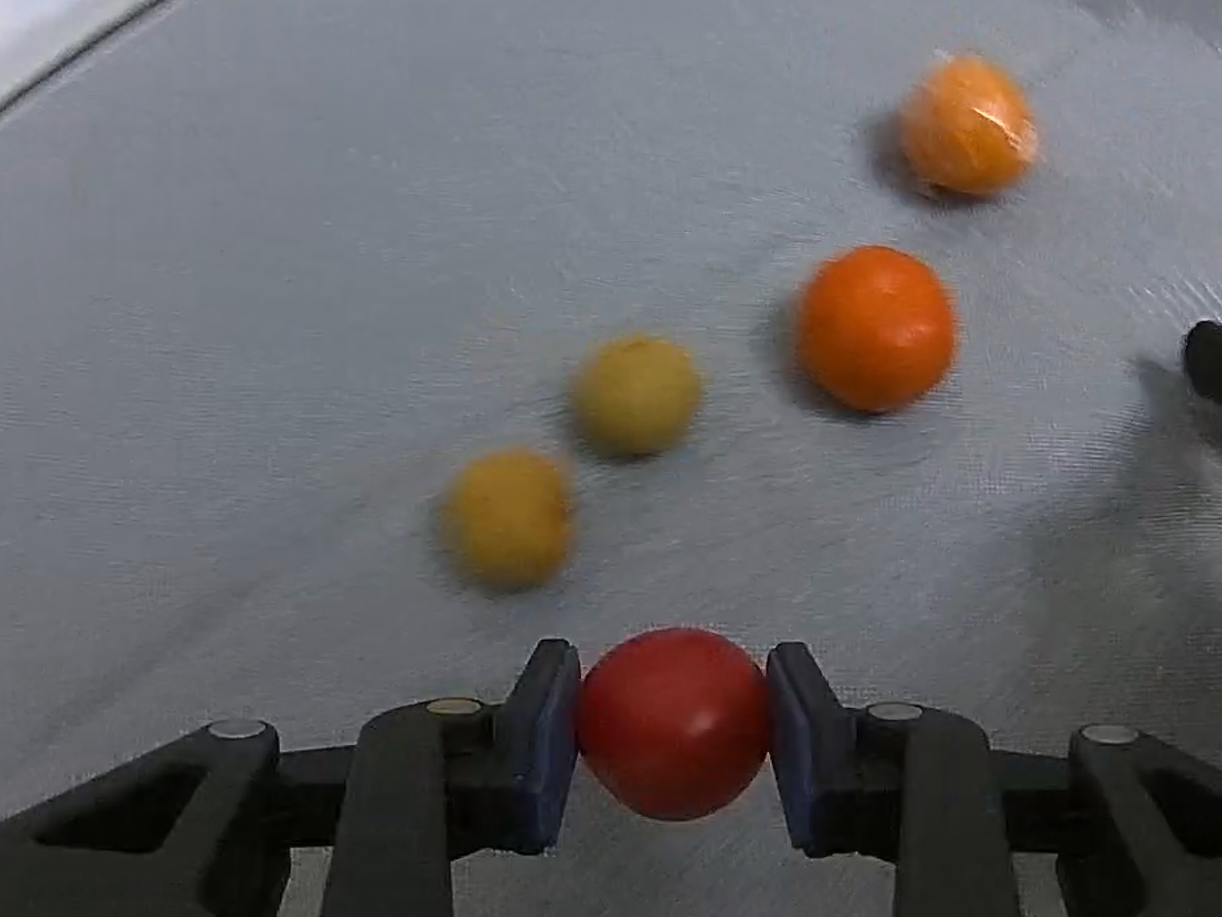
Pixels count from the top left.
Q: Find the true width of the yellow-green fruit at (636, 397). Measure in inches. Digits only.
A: 1.1
